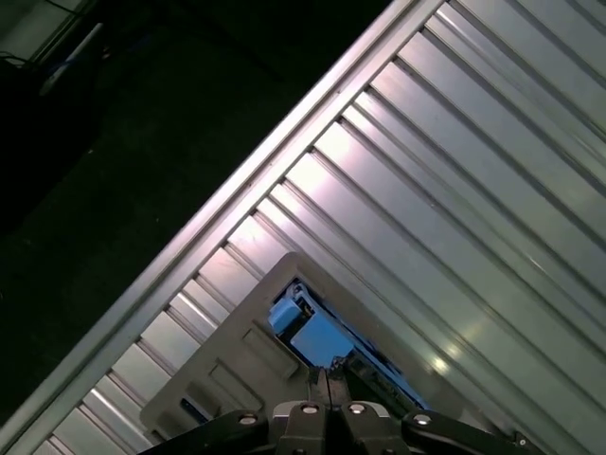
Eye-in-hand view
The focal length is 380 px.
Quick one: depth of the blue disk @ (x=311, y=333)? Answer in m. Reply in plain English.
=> Along the camera's viewing axis, the blue disk @ (x=311, y=333) is 0.189 m out.
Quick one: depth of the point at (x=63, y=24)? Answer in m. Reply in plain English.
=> Along the camera's viewing axis, the point at (x=63, y=24) is 1.050 m out.
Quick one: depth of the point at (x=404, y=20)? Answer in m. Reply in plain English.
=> Along the camera's viewing axis, the point at (x=404, y=20) is 0.358 m out.
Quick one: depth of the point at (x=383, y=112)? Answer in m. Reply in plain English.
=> Along the camera's viewing axis, the point at (x=383, y=112) is 0.355 m out.
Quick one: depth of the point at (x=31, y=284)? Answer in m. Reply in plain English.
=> Along the camera's viewing axis, the point at (x=31, y=284) is 1.136 m out.
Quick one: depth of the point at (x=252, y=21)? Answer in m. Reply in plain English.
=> Along the camera's viewing axis, the point at (x=252, y=21) is 1.174 m out.
